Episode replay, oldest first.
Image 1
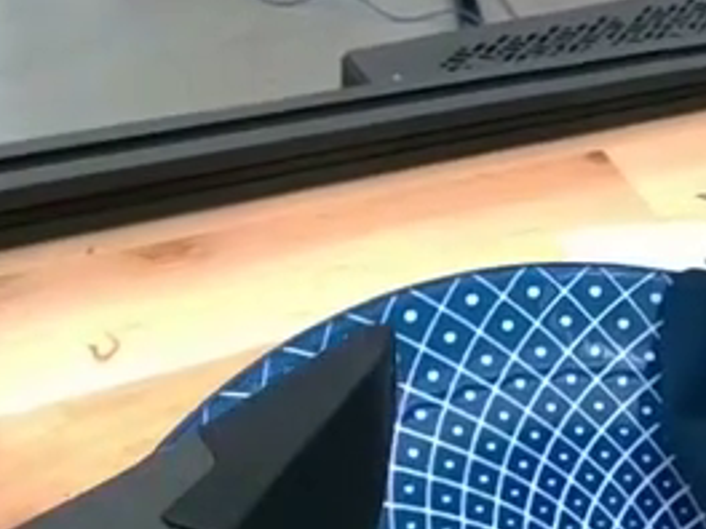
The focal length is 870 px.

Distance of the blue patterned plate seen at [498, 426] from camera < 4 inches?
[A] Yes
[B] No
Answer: B
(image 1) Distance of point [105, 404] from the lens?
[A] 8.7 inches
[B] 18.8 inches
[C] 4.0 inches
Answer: A
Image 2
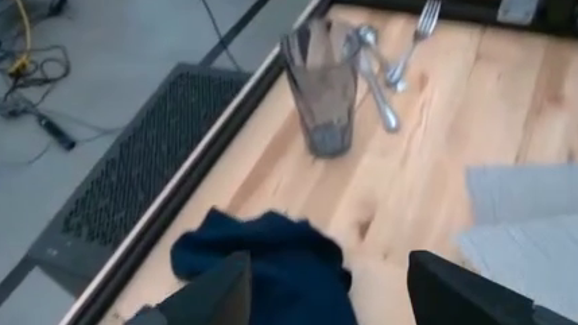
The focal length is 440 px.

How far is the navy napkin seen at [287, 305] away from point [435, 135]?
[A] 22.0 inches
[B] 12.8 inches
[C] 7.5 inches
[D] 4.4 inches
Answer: B
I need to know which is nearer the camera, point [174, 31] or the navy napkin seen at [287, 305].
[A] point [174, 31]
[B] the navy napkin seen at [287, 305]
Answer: B
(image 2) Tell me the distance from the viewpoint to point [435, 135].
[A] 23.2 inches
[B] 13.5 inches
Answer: A
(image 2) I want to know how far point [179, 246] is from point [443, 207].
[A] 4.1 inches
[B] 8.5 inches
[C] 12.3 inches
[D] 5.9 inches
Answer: C
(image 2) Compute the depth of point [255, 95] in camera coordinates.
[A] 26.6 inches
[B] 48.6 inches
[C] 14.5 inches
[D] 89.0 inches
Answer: A
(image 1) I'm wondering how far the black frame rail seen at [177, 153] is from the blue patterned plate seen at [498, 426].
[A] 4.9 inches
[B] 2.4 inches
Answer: A
